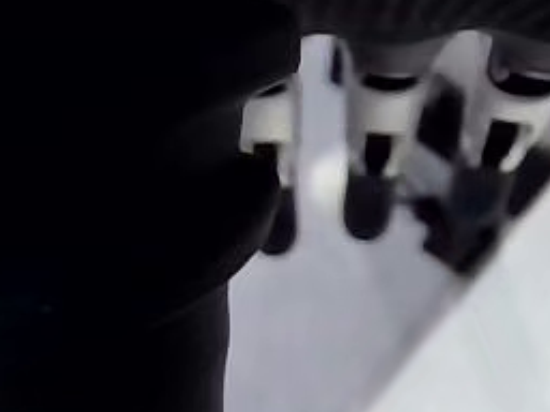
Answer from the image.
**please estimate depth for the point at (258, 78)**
About 6.1 cm.

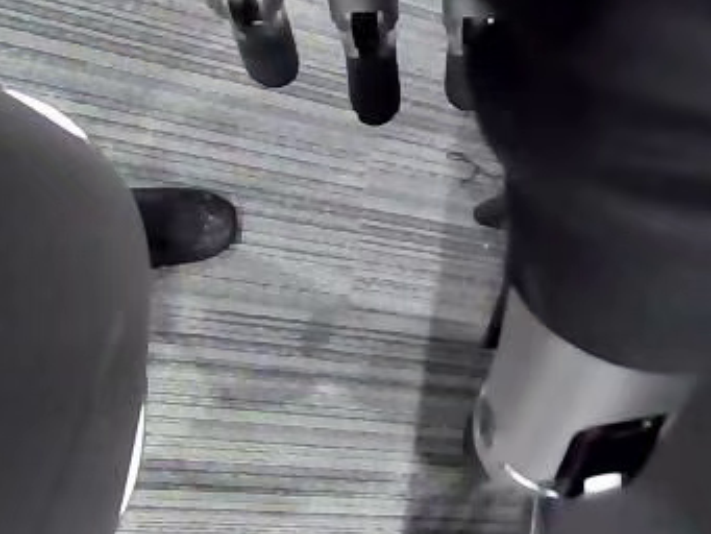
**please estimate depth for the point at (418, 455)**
About 64.6 cm.

